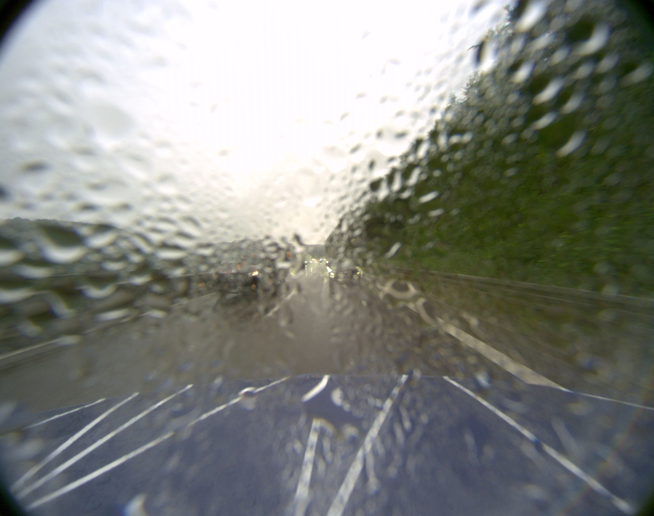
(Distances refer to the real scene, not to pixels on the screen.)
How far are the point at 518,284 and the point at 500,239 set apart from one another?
16.9ft

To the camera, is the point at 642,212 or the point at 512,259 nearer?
the point at 642,212

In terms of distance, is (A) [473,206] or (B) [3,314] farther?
(A) [473,206]

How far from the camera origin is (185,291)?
36.7 feet

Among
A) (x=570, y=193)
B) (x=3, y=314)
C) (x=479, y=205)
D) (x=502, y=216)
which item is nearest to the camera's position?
(x=3, y=314)

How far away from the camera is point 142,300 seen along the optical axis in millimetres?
8672

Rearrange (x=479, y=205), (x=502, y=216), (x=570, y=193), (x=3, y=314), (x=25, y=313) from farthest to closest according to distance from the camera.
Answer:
(x=479, y=205), (x=502, y=216), (x=570, y=193), (x=25, y=313), (x=3, y=314)

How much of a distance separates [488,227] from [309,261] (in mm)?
50694

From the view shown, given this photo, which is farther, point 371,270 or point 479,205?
point 371,270

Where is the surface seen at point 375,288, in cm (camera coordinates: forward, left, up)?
(1148, -237, -142)

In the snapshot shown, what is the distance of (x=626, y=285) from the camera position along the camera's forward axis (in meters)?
4.49

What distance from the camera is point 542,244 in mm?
8116

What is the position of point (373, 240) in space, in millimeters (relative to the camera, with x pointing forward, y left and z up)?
(63599, -12382, 5492)

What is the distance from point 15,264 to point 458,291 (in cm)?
4694

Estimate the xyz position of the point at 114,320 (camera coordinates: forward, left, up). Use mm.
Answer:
(6827, 6364, -1787)

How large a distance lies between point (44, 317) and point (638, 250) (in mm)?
14043

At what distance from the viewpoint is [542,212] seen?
26.8 ft

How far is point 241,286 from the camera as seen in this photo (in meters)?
8.72

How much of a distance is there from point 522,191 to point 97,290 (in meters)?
17.0

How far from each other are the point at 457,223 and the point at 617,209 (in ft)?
28.8

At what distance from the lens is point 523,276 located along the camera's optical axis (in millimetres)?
7000

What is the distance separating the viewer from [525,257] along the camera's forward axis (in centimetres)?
797

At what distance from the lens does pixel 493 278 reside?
24.2 feet
